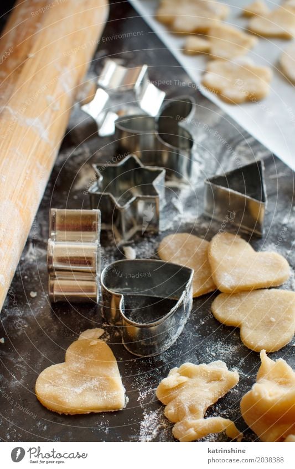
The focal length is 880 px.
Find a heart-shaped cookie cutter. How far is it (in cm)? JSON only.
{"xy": [147, 302], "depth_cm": 39.6}
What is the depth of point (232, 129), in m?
0.498
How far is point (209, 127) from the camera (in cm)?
50.1
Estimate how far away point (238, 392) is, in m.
0.360
